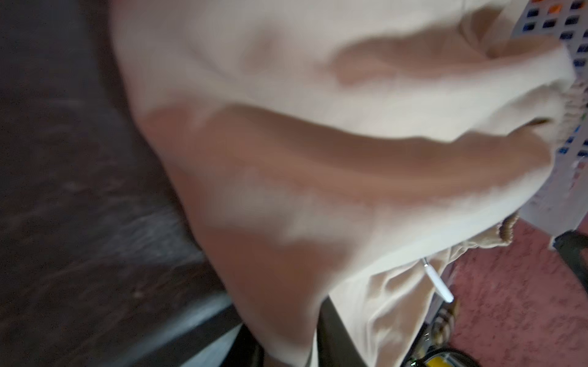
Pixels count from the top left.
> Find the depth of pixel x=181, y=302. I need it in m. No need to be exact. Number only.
0.07
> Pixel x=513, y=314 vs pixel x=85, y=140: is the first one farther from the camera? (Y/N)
Y.
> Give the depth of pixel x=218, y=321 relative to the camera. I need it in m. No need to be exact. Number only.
0.09
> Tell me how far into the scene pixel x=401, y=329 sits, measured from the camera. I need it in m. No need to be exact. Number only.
0.17
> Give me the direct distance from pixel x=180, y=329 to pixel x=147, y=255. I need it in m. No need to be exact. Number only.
0.03
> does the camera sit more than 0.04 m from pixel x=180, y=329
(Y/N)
Y.
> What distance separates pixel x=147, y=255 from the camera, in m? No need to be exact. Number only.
0.06
